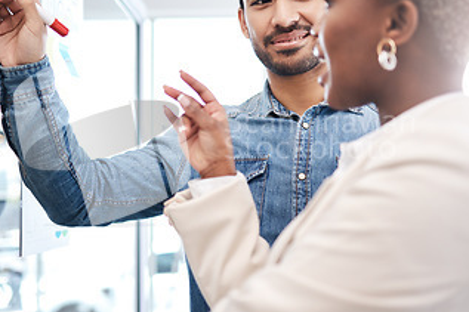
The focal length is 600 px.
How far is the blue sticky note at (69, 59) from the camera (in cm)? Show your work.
Edges: (61, 42), (75, 77)
Actual size ~ 9.5 cm
Size in the image = sqrt((75 - 61)**2 + (77 - 42)**2) = 38 px
Distance from the camera = focal length * actual size / size in the image = 600 * 9.5 / 38 = 150.0 cm
